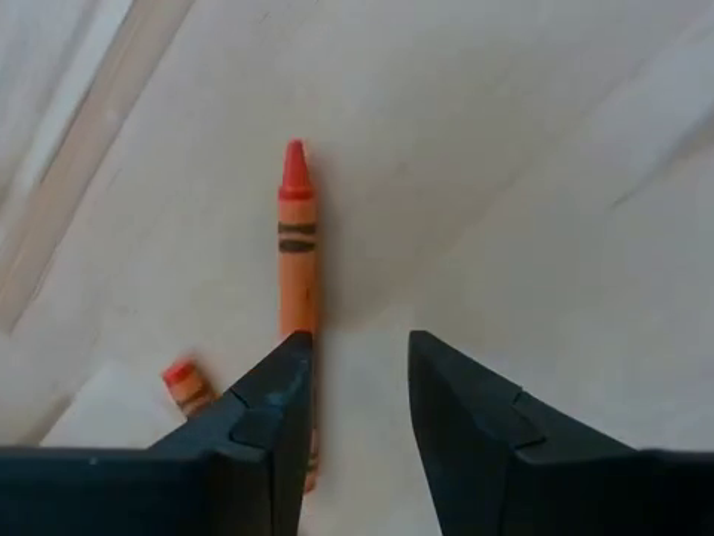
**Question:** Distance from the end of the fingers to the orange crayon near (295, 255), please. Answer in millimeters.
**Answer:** About 28 millimeters.

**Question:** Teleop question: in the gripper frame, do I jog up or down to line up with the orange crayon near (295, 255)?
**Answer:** Up.

